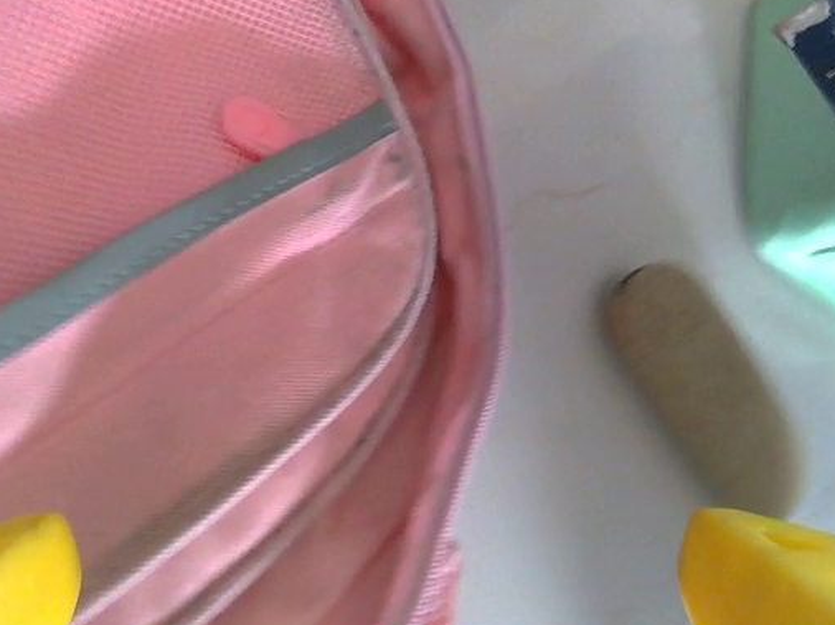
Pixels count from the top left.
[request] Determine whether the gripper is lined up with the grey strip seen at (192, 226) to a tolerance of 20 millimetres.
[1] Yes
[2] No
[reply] [2]
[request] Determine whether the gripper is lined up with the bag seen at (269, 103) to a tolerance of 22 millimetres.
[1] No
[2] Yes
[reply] [1]
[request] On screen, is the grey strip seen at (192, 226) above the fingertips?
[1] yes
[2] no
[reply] [1]
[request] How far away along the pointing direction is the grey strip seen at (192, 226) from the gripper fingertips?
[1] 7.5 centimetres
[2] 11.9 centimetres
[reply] [1]
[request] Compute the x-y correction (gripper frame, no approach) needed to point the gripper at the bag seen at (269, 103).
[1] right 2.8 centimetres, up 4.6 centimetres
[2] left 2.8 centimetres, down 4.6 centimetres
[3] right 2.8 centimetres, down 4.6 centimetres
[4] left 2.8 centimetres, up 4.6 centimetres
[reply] [4]
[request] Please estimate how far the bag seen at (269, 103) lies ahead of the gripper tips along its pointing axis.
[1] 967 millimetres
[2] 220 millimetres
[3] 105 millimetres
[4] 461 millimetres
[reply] [3]
